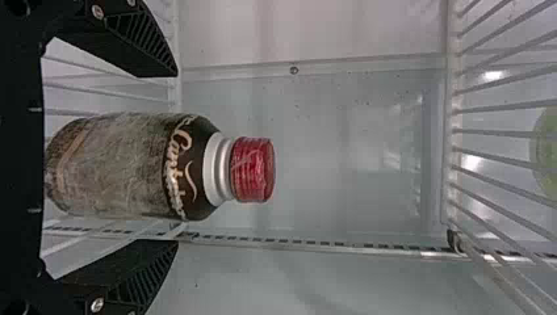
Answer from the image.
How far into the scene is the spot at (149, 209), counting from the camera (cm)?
I'd say 15.3 cm.

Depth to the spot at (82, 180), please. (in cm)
15.4 cm, roughly.

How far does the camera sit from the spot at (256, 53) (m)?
Close to 0.305 m.

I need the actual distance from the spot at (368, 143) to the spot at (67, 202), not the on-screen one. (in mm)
Around 254 mm, point to point.

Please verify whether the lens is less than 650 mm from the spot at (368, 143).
Yes

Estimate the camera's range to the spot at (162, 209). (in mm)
Roughly 152 mm from the viewpoint.

